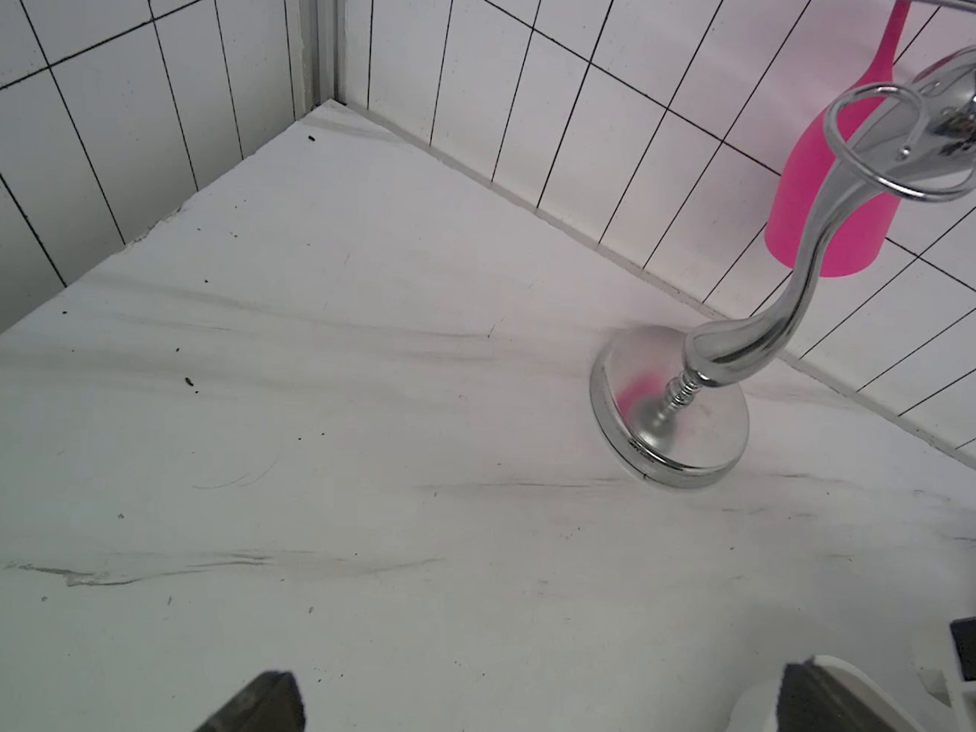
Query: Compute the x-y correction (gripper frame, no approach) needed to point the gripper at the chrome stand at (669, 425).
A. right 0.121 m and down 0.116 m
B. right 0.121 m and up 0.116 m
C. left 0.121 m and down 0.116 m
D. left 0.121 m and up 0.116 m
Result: A. right 0.121 m and down 0.116 m
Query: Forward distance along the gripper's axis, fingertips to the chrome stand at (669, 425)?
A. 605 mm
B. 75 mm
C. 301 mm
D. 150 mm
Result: C. 301 mm
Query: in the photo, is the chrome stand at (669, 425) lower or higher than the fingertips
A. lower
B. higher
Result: B. higher
